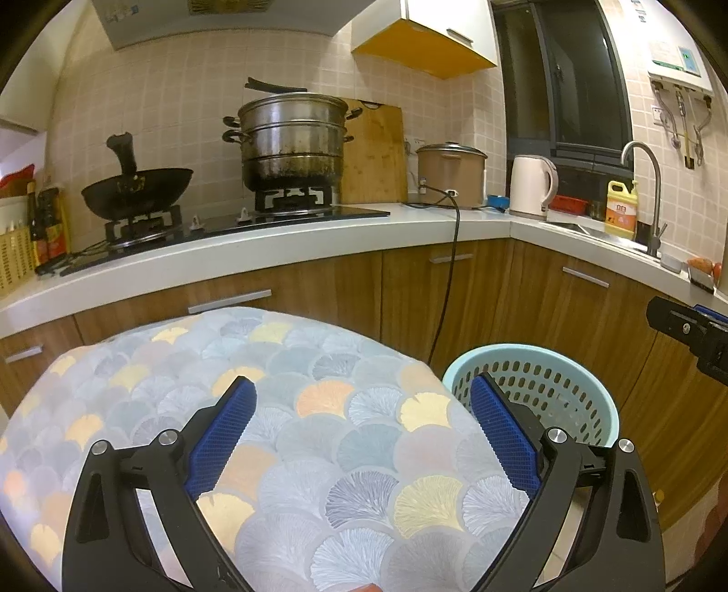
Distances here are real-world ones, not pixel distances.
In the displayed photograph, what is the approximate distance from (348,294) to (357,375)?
27.6 cm

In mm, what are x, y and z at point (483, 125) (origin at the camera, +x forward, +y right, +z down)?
(1042, 566, -833)

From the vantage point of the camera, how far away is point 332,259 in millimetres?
490

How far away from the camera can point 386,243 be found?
1.725 feet

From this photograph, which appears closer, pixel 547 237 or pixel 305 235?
pixel 305 235

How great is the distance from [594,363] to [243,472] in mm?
808

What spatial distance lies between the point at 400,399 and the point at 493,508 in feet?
0.433

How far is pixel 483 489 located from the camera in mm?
156

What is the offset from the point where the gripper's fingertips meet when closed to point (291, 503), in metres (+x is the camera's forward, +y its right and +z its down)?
(0.018, -0.048, 0.101)

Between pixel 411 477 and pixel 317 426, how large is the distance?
0.287 feet

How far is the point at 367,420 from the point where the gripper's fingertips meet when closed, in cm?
11.3

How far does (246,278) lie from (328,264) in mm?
147

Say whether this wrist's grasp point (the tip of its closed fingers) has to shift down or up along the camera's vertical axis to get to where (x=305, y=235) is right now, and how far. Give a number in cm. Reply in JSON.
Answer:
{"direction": "up", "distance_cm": 14.2}

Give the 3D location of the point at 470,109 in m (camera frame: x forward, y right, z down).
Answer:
(1.005, 0.492, -0.892)

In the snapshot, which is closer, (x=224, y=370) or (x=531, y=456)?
(x=531, y=456)

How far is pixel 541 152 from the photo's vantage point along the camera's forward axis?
1.033m

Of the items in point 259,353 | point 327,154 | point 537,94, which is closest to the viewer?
point 259,353

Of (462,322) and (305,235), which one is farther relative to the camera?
(462,322)

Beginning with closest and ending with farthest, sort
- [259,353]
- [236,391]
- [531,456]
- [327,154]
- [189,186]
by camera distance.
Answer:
[531,456] < [236,391] < [259,353] < [327,154] < [189,186]

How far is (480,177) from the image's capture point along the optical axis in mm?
888

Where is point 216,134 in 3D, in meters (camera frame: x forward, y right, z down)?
(0.724, -0.496, -0.564)

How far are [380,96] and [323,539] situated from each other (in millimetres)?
1314

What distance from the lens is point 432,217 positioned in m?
0.623

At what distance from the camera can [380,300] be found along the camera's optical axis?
584 millimetres

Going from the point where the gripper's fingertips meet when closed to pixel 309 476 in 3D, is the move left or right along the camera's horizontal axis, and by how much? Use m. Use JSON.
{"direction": "left", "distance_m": 0.039}

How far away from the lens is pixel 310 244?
0.448 metres

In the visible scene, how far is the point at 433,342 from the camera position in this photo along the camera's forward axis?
669mm
